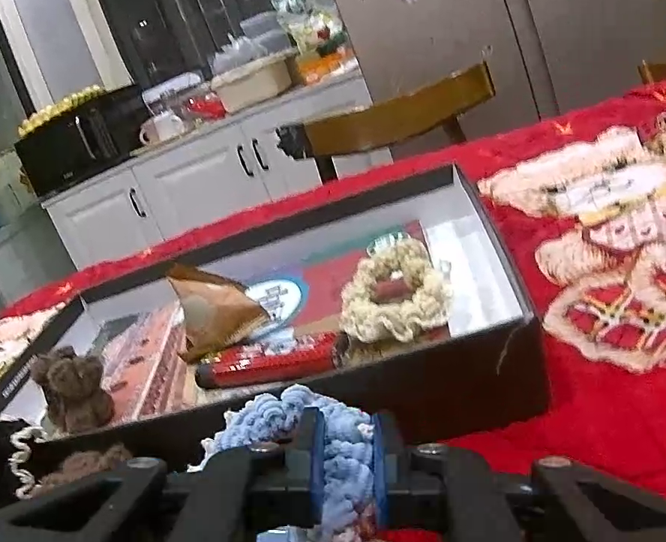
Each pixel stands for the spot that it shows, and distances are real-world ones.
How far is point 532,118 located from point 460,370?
131.5cm

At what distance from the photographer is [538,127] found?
50.6 cm

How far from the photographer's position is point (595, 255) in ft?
0.89

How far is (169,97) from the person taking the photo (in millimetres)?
2081

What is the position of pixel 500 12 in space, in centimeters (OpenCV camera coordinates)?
(40.9, -64.1, 123.4)

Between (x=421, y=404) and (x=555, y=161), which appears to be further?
(x=555, y=161)

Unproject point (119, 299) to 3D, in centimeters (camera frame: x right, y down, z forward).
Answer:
(-17.5, 2.3, 43.6)

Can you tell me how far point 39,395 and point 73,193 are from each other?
1.86m

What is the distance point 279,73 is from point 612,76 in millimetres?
1090

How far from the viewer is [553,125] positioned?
49.3cm

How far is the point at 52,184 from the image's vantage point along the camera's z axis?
200.0 cm

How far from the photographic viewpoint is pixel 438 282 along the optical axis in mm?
265

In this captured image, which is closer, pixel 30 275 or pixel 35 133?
pixel 35 133

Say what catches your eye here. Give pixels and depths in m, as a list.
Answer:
- pale blue scrunchie (346, 449): 0.126 m

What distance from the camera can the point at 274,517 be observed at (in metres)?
0.09

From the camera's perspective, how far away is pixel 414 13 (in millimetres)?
1268

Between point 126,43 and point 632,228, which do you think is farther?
point 126,43

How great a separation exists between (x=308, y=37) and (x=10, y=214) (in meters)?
1.44
